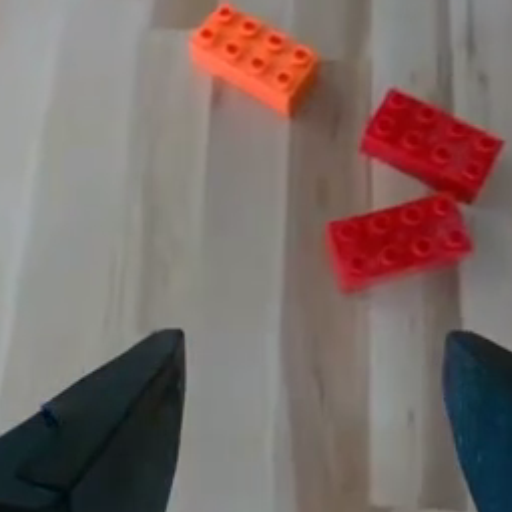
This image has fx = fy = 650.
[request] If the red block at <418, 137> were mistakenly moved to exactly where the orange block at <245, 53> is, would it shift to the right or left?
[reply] left
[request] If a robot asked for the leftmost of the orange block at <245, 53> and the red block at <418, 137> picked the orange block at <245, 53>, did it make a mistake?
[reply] no
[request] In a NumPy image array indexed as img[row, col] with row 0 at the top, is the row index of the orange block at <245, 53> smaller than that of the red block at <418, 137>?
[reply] yes
